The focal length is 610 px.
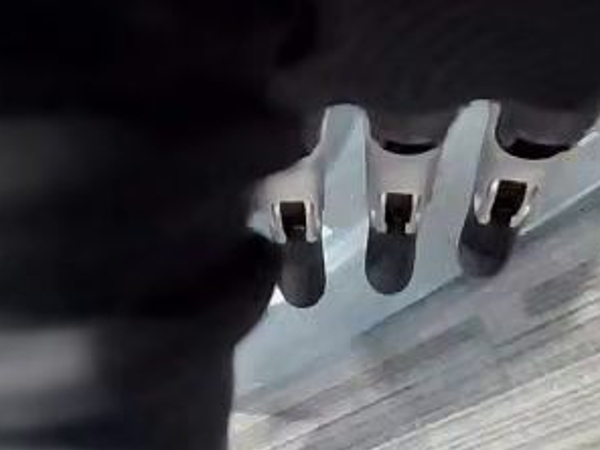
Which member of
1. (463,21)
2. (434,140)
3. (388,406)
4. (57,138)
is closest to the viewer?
(57,138)

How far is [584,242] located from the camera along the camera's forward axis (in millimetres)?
603

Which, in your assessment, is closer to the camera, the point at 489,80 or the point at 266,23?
the point at 266,23

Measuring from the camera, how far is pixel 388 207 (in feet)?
0.536

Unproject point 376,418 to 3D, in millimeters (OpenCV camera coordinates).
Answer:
(86, 224, 688)

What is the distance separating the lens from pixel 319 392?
740mm

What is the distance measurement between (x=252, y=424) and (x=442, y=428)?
0.881 ft

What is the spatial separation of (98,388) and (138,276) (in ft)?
0.034

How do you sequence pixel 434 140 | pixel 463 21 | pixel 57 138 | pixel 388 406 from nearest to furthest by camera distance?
pixel 57 138 < pixel 463 21 < pixel 434 140 < pixel 388 406

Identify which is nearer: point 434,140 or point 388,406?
point 434,140

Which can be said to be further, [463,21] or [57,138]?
[463,21]

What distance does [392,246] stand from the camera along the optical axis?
0.173 meters

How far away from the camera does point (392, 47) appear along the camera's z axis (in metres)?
0.070

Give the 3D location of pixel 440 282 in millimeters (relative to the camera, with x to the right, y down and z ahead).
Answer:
(144, 58, 626)

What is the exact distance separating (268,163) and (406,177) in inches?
3.70

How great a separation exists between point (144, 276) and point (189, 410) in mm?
15

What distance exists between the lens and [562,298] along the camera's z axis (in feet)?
1.971

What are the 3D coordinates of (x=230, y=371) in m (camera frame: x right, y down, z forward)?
(-0.008, 0.016, 0.067)

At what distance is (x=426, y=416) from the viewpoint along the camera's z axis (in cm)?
65.3

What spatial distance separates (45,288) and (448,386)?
2.111ft

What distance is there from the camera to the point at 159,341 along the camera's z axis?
57mm

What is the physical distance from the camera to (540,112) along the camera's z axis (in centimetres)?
9.4
